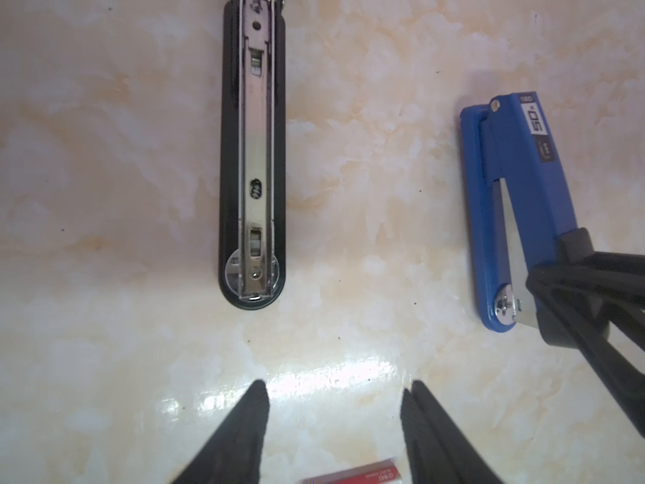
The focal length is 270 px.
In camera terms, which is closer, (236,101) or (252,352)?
(236,101)

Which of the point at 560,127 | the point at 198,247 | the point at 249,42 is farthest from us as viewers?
the point at 560,127

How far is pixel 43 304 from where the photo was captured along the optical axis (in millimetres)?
139

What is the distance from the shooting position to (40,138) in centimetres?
13.4

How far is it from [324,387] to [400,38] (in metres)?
0.218

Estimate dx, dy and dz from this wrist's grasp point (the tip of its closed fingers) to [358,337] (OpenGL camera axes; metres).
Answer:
(0.020, -0.009, -0.086)

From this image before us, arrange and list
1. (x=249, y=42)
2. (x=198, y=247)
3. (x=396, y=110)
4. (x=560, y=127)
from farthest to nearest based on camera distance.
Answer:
1. (x=560, y=127)
2. (x=396, y=110)
3. (x=198, y=247)
4. (x=249, y=42)

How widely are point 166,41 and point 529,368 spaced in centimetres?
33.2

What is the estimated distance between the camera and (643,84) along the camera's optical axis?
0.768 feet

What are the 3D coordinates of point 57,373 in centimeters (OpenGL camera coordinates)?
(-13.1, -6.1, -14.2)

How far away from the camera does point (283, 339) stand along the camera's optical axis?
16.8cm

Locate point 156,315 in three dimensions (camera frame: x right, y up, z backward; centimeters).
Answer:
(-8.9, -3.7, -15.1)

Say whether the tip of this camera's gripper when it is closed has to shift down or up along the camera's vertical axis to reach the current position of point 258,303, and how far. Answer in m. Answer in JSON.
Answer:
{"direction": "up", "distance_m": 0.019}

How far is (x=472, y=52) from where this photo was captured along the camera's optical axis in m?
0.188

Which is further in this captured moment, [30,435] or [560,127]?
[560,127]

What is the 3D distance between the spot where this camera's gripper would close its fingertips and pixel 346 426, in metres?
0.110

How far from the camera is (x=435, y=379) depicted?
0.647ft

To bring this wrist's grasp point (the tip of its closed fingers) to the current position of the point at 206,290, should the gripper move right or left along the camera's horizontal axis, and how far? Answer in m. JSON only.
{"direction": "left", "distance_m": 0.069}

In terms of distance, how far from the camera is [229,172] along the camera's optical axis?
14.6 cm

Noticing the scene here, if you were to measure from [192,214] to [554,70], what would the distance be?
0.288 meters

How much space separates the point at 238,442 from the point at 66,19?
0.187m

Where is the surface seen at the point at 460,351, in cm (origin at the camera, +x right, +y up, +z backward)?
(10.6, -7.8, -20.2)

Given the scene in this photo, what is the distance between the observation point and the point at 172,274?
5.96 inches

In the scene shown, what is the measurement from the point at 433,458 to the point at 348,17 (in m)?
0.206

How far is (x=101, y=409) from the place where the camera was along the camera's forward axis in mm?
147

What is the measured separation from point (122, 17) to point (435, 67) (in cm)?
18.1
